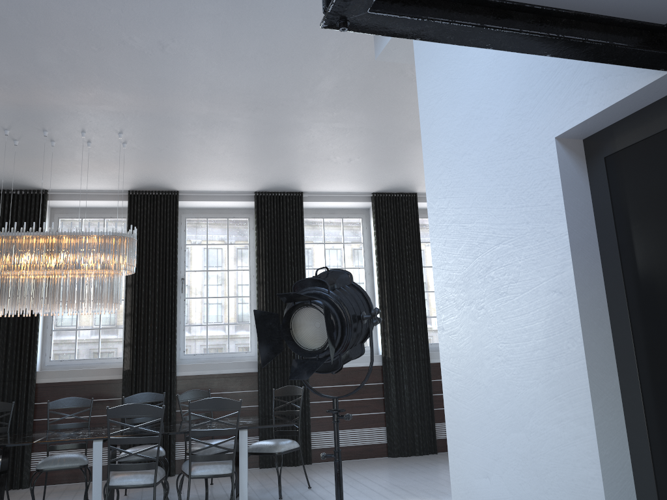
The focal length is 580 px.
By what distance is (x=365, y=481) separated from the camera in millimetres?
5711

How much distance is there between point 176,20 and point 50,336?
482 cm

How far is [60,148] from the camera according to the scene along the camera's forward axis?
560 centimetres

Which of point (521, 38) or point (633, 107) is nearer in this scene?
point (521, 38)

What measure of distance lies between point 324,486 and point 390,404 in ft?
5.56

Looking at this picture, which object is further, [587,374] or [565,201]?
[565,201]

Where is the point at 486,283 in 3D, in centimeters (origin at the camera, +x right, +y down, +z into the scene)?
(62, 23, 233)

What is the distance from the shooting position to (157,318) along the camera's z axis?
268 inches

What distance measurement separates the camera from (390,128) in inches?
216

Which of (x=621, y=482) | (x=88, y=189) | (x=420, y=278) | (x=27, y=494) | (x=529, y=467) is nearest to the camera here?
(x=621, y=482)

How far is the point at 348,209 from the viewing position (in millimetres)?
7955

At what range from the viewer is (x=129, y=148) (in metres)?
5.68

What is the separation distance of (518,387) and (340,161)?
4.47m

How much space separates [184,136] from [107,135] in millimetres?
683

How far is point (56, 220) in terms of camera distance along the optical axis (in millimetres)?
7191

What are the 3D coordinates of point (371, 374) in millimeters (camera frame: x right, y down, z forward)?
(473, 1829, 7169)

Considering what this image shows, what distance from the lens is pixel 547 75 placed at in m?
1.99

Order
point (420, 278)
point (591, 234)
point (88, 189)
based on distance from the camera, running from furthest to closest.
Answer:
point (420, 278)
point (88, 189)
point (591, 234)

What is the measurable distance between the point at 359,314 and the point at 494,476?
0.83 m

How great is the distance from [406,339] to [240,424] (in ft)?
9.77

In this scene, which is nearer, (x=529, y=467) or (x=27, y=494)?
(x=529, y=467)

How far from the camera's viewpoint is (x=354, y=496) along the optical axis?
513cm

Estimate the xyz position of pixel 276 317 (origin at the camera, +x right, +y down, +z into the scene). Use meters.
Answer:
(-0.21, 0.34, 2.16)
